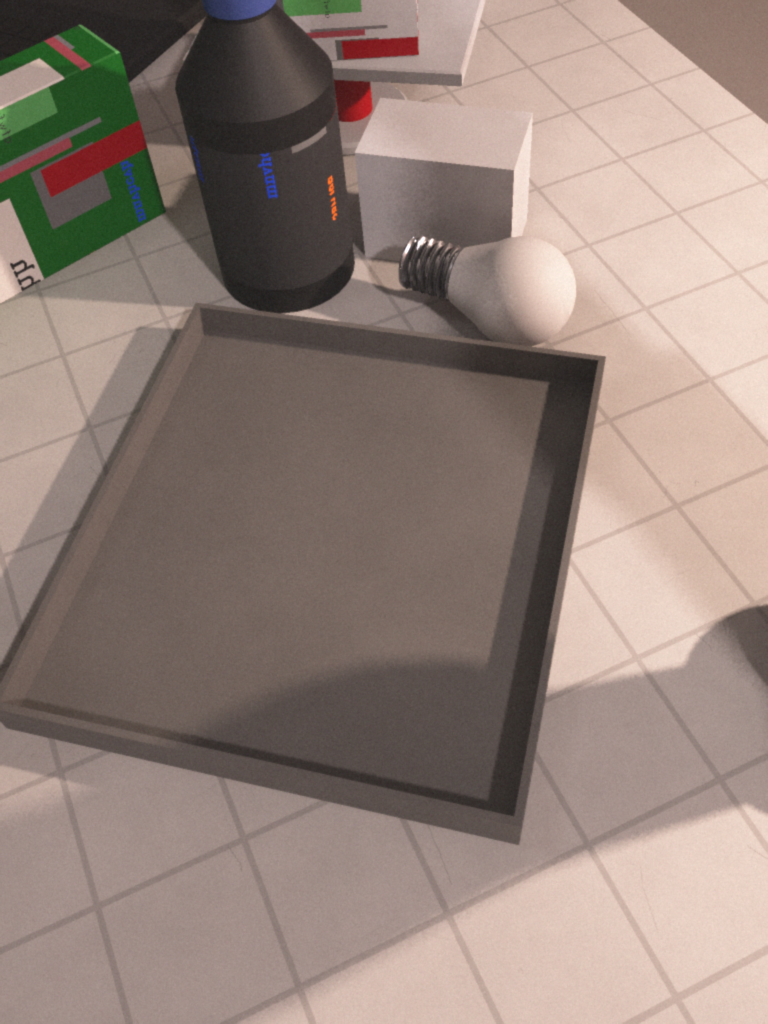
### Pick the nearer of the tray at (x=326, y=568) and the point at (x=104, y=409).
tray at (x=326, y=568)

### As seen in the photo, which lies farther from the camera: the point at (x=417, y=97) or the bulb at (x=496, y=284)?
point at (x=417, y=97)

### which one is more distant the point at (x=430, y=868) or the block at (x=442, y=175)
block at (x=442, y=175)

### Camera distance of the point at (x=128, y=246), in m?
0.546

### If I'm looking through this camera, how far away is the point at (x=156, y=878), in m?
0.349

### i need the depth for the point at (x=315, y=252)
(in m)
0.485

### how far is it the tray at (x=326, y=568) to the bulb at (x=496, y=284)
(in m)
0.145

